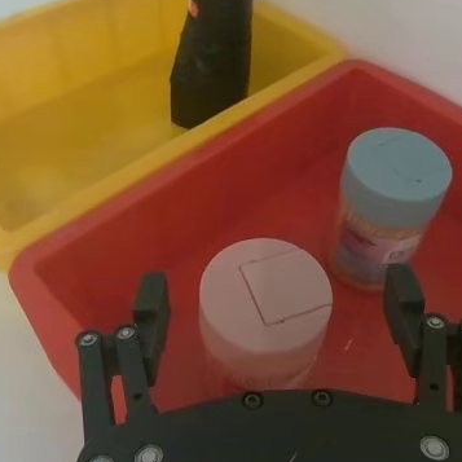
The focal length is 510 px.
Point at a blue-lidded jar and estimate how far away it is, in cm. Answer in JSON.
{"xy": [396, 181], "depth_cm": 22.6}
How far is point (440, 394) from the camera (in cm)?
13.0
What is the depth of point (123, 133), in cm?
35.7
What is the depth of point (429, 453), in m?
0.102
